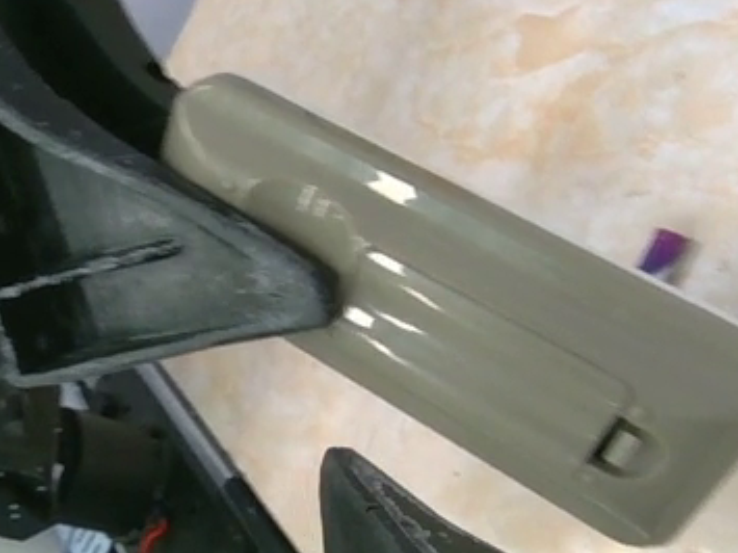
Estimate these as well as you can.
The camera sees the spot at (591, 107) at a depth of 0.378 m.
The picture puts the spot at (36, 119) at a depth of 0.187 m.
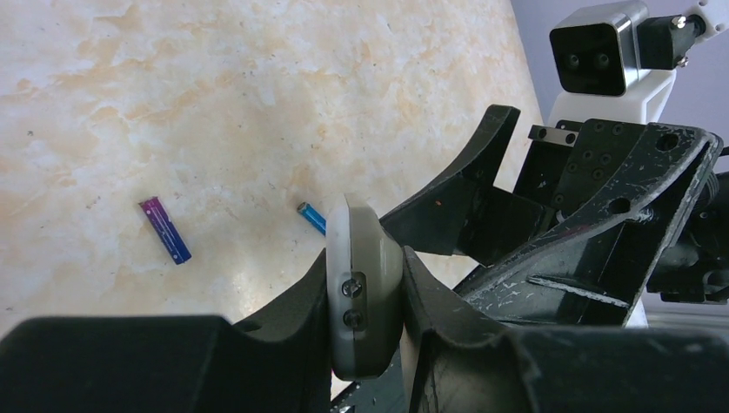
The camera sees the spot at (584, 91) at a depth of 0.211 m.
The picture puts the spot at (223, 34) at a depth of 0.278 m.
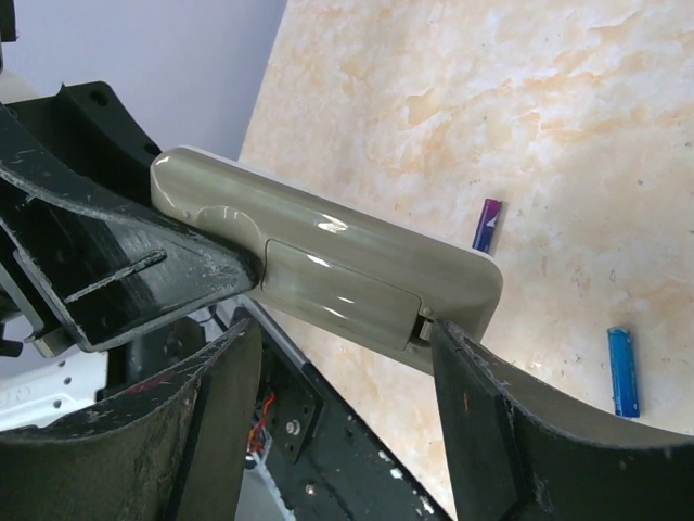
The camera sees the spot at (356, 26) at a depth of 0.466 m.
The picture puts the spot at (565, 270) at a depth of 0.259 m.
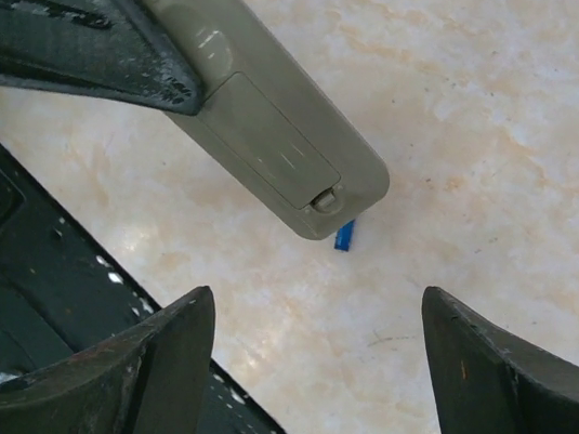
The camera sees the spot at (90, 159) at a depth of 0.379 m.
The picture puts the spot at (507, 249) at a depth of 0.312 m.
